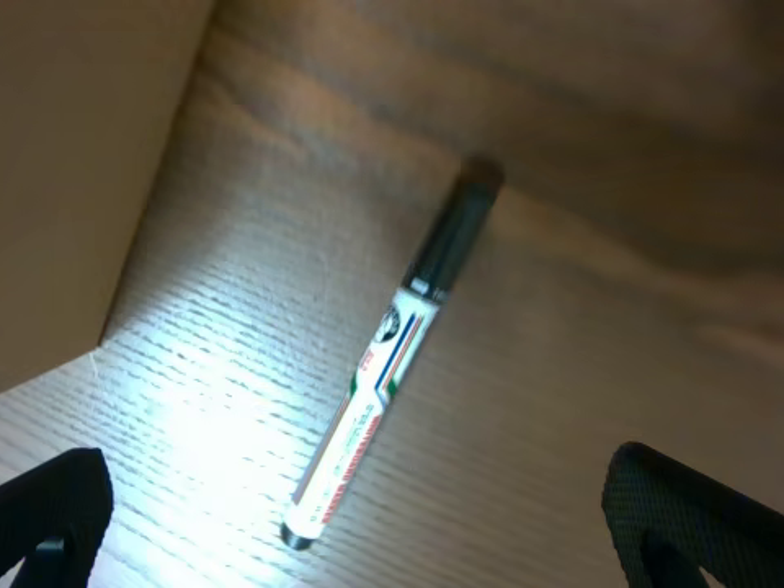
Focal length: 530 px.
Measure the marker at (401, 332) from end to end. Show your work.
Real size ≈ 14.9 cm
Edge pixels: (290, 546), (491, 161)
Size in the image = √((491 − 290)² + (546 − 161)²) = 434 px
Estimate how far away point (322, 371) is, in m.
0.189
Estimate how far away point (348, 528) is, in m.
0.198
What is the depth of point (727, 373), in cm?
17.2
